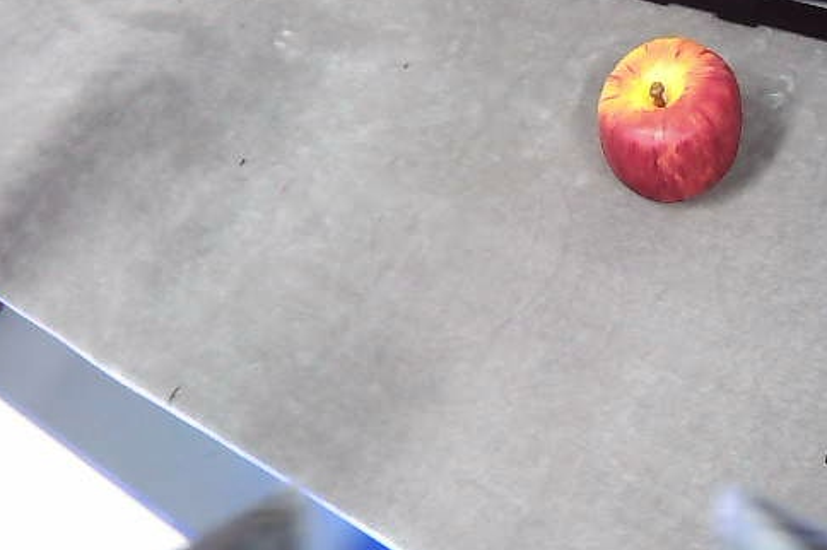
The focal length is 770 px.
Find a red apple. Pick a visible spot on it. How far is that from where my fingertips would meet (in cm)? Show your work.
Where the fingertips would meet: pixel (517, 504), depth ≈ 13.4 cm
Red apple: pixel (670, 120), depth ≈ 35.3 cm
Forward = object depth - fingertip depth = 35.3 - 13.4 = 21.9 cm
Right of the fingertips ≈ 7.0 cm
Down from the fingertips ≈ -13.4 cm
Total distance = √(forward² + right² + down²) = √(21.9² + 7.0² + (-13.4)²) = 26.6 cm
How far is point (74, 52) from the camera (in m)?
0.584
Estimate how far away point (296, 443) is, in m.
0.410
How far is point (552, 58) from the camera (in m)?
0.466
